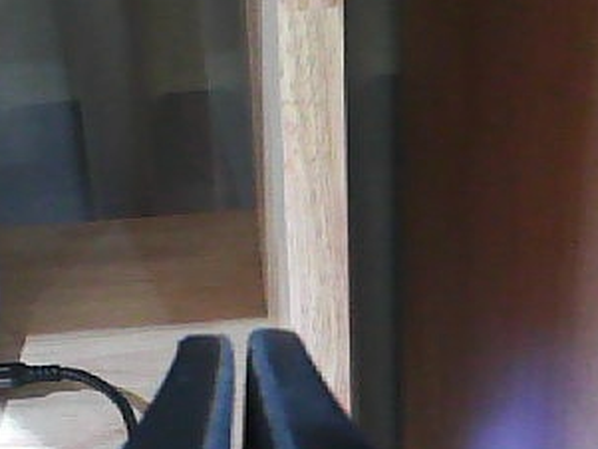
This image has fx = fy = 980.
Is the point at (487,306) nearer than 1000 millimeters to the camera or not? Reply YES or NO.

YES.

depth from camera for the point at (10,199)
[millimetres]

616 millimeters.

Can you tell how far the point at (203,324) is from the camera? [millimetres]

483 millimeters.

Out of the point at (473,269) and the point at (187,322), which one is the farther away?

The point at (473,269).

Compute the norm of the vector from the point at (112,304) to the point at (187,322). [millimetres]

47 millimeters.

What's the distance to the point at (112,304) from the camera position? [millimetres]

507 millimeters.

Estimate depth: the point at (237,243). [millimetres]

562 millimeters.

